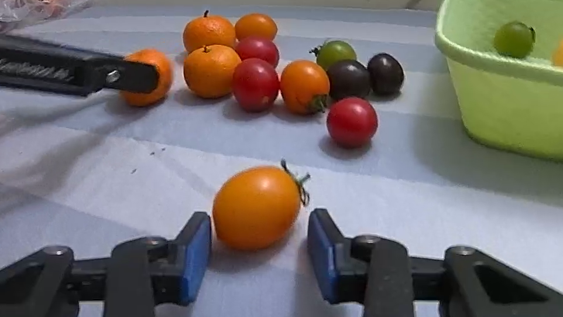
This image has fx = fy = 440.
(1) Width across the small round red tomato @ x=256, y=82, please.
Solution: 1 inch
(2) How far away does the small round red tomato @ x=256, y=82 sit from the point where this was shot?
Options: 10 inches | 20 inches | 39 inches
Solution: 10 inches
(3) For the pale-green plastic basket @ x=529, y=106 and the green tomato @ x=513, y=40, which is farther from the camera?
Options: the green tomato | the pale-green plastic basket
Solution: the green tomato
(4) What's the 3D distance the pale-green plastic basket @ x=529, y=106 to the green tomato @ x=513, y=40?
Solution: 5 inches
